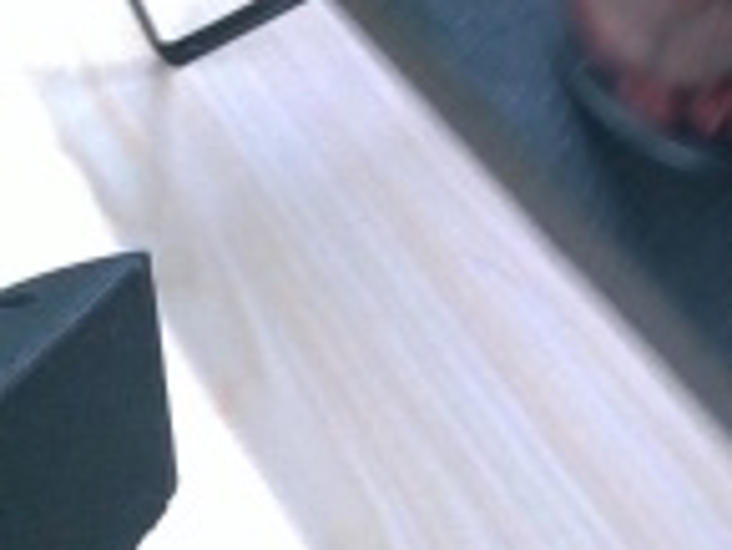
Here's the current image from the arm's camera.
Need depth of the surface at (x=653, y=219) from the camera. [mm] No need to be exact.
121 mm
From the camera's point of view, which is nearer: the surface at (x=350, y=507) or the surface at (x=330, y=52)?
The surface at (x=350, y=507)
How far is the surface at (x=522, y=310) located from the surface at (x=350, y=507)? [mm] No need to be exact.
84 mm
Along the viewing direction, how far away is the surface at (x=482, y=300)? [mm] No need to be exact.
370 mm
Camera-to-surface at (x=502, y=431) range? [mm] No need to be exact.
342 mm
